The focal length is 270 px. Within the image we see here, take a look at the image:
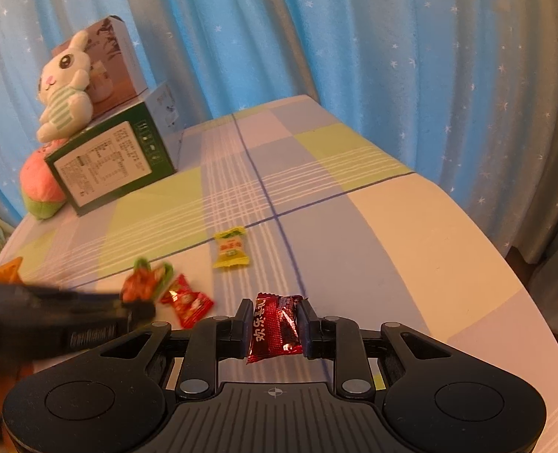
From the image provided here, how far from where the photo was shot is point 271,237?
0.259 meters

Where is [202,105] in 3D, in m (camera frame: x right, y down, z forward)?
(-0.182, -0.293, 0.605)

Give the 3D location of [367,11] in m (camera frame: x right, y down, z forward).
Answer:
(0.203, -0.498, 0.472)

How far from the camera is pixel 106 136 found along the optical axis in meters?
0.338

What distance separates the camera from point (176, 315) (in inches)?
8.32

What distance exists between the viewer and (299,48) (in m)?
0.496

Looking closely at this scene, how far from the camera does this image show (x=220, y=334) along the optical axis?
9.0 cm

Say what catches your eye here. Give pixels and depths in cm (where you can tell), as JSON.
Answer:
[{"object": "plush rabbit", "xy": [65, 91], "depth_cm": 30.3}, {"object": "dark red candy", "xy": [276, 328], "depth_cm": 12.8}, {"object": "pink plush", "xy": [37, 191]}, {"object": "packet", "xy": [145, 280]}, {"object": "green box", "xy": [116, 161], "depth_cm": 36.5}]

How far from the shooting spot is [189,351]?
71 millimetres

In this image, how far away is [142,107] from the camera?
33.4cm

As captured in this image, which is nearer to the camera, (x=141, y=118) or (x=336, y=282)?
(x=336, y=282)

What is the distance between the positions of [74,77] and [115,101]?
118 mm

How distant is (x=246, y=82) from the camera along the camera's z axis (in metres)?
0.649

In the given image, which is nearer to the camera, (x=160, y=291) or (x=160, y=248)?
(x=160, y=291)

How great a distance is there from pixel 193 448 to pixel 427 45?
0.762 m

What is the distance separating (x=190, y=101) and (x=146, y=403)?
0.652 m

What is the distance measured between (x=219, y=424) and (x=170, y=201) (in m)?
0.339

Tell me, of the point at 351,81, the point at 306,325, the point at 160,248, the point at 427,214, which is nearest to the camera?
the point at 306,325
